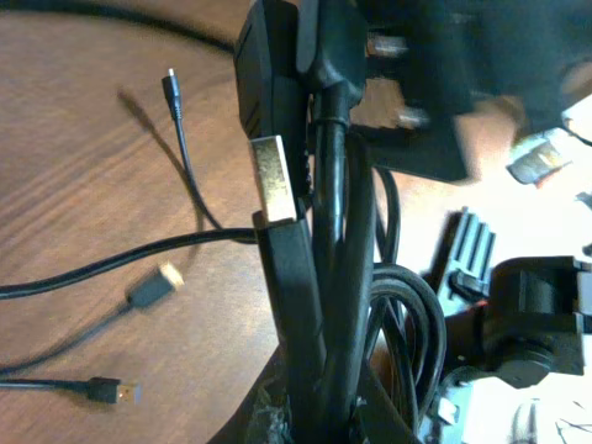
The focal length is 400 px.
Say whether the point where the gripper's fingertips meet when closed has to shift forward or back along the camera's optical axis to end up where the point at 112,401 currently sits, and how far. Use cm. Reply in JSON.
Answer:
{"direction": "forward", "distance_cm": 18.6}

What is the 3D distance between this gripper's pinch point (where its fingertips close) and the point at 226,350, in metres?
0.251

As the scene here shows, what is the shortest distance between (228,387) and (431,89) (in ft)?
0.927

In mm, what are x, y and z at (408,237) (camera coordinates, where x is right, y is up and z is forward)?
(134, -18, 465)

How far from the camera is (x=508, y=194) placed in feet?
1.941

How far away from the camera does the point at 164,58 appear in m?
0.436

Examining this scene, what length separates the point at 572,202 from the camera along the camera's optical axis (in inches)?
95.02

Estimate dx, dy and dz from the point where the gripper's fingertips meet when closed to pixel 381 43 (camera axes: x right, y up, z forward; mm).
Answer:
(17, 82, 12)

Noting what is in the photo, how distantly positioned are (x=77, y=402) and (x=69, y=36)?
0.333 metres

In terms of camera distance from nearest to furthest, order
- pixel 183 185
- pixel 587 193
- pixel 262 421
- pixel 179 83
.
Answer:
1. pixel 262 421
2. pixel 183 185
3. pixel 179 83
4. pixel 587 193

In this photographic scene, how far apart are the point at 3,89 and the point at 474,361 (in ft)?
1.504

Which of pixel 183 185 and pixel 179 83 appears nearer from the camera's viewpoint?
pixel 183 185

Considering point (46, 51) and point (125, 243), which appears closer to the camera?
point (125, 243)

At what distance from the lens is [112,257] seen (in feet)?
1.069

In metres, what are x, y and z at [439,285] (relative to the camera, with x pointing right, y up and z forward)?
(0.156, -0.069, 0.422)

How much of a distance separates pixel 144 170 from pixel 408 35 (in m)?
0.314

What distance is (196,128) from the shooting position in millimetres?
413

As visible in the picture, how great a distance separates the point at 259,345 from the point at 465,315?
0.183 m

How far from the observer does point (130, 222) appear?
34.4 cm

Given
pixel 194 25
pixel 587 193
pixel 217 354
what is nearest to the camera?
pixel 217 354

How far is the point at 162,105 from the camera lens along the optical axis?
408 mm

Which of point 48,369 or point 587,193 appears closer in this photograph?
point 48,369

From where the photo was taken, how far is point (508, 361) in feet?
0.926

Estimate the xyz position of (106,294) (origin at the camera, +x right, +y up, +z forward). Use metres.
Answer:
(-0.142, -0.055, 0.313)

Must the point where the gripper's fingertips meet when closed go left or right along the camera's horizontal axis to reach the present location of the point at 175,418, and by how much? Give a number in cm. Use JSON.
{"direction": "left", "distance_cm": 9.2}

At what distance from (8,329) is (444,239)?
1.427ft

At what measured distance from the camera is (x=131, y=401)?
11.35 inches
